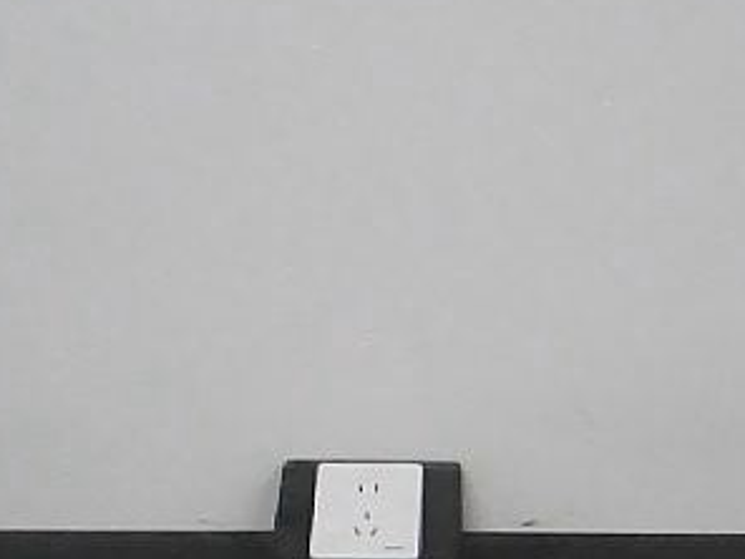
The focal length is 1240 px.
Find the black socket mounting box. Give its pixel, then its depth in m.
(338, 525), 0.970 m
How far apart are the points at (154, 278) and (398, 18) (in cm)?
27.2
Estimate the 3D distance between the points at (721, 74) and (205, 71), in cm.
37.3
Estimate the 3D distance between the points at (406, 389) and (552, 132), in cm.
23.5
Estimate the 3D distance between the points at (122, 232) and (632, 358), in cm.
40.7
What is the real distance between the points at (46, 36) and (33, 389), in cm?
27.8
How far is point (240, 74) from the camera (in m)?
0.896
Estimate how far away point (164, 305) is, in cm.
96.6
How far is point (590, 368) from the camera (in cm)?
98.9
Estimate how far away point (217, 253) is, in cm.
94.8
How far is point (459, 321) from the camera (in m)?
0.972
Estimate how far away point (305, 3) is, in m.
0.876
